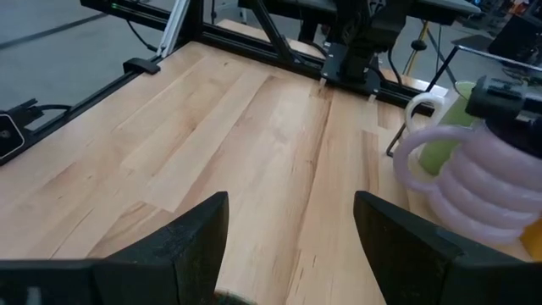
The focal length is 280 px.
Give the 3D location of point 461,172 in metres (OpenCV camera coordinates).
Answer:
(0.188, 0.018, 0.265)

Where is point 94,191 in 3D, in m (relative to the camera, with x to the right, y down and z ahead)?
(-0.193, 0.041, 0.300)

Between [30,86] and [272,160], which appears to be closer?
[272,160]

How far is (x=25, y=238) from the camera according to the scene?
0.251 metres

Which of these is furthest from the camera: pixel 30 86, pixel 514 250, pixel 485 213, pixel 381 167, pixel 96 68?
pixel 96 68

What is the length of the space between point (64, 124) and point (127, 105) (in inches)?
3.38

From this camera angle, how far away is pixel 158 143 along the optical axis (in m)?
0.371

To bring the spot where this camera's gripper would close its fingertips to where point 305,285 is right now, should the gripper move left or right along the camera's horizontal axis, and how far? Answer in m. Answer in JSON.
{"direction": "right", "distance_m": 0.026}

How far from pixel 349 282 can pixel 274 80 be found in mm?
403

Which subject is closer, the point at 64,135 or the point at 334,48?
the point at 64,135

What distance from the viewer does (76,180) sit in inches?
12.05

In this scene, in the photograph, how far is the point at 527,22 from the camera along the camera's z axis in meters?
3.568

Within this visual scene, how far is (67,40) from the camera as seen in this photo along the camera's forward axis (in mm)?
2156

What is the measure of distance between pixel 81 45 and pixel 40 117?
7.572ft

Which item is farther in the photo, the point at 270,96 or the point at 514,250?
the point at 270,96

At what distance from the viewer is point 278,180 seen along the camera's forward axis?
0.365 m

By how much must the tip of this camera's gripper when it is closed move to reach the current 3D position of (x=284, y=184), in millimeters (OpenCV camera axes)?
(11, 22, 255)

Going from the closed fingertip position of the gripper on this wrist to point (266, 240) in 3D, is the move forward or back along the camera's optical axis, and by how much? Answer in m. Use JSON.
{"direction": "forward", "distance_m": 0.191}

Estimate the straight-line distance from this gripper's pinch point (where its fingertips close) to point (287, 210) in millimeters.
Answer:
231

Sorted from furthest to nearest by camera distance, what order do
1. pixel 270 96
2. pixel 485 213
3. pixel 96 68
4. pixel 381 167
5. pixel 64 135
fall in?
1. pixel 96 68
2. pixel 270 96
3. pixel 381 167
4. pixel 64 135
5. pixel 485 213

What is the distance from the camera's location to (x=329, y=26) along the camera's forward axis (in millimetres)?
865

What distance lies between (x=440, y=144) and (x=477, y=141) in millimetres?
93

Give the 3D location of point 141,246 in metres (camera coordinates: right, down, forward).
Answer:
(-0.029, 0.021, 0.063)

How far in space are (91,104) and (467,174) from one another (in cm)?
48.2

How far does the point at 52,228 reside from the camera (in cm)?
26.2

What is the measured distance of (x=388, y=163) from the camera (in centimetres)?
43.6

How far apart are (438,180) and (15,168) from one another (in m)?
0.463
